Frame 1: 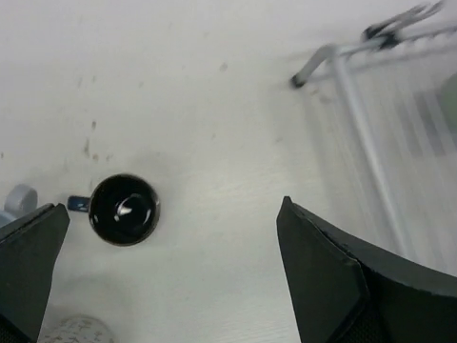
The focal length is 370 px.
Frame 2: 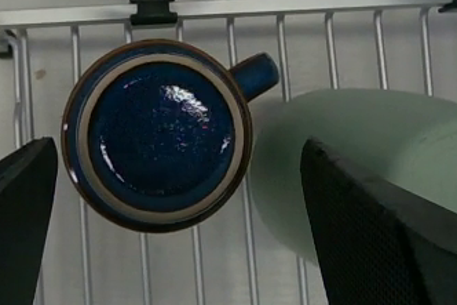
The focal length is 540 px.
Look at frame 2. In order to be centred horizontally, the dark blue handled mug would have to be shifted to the right.
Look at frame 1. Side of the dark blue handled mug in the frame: left.
